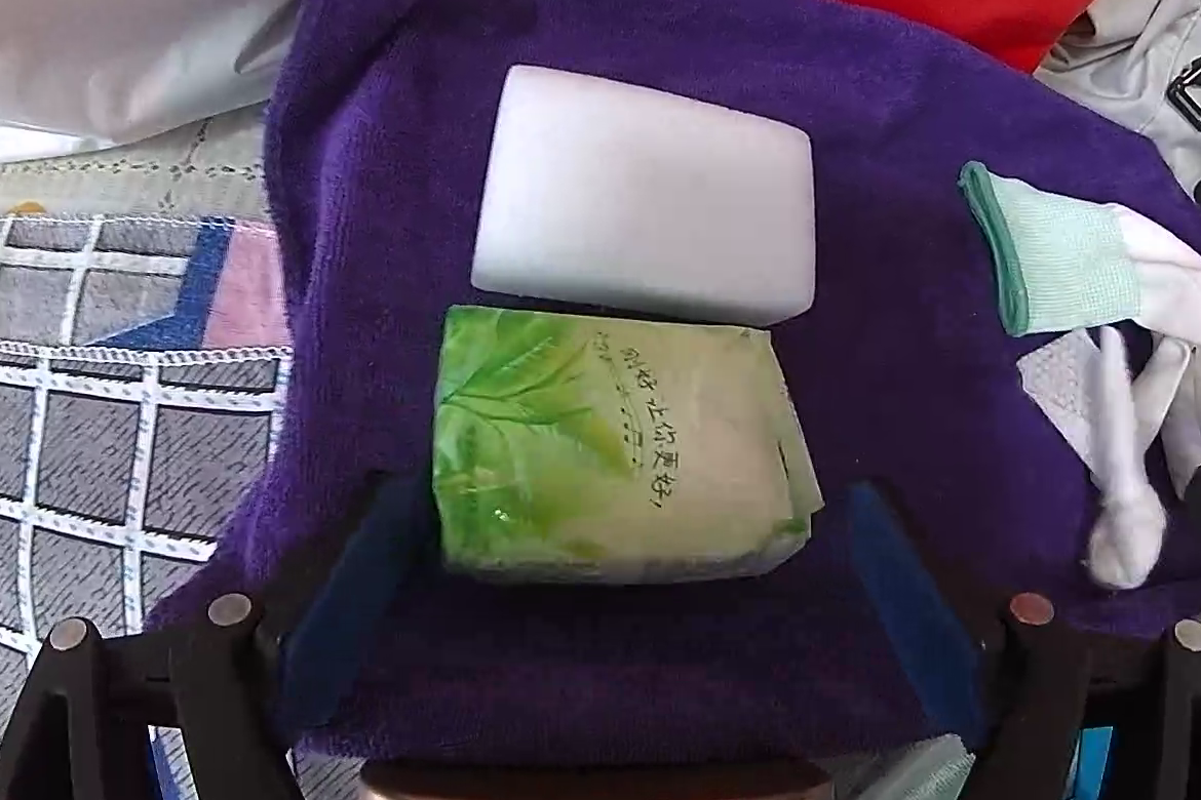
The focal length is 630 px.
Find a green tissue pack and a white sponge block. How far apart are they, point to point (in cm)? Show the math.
Green tissue pack: pixel (619, 448), depth ≈ 11.8 cm
White sponge block: pixel (646, 193), depth ≈ 13.9 cm
Gap across the image ≈ 5.3 cm
Depth gap = 13.9 − 11.8 = 2.1 cm
Distance = √(gap across the image² + depth gap²) = √(5.3² + 2.1²) = 5.7 cm
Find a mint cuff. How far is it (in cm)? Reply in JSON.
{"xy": [1094, 255], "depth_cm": 18.4}
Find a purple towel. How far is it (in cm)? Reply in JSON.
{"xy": [641, 31], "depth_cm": 17.9}
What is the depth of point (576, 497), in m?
0.113
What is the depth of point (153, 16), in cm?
10.9
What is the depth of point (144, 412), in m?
0.129
